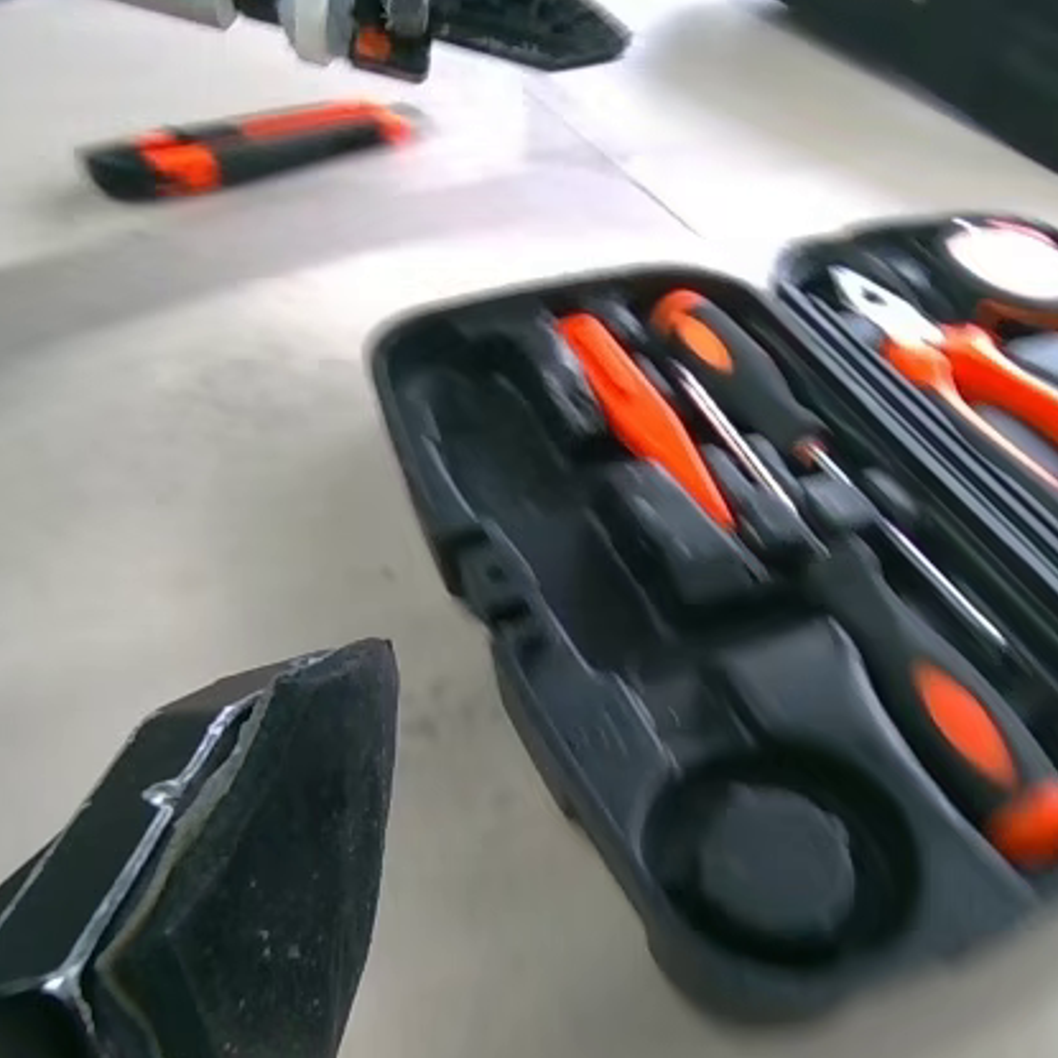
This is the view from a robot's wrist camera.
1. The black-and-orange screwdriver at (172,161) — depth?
392 millimeters
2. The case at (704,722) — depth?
231 millimeters
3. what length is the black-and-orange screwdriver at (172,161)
141 millimeters
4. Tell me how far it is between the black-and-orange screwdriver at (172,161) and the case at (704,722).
324 millimeters
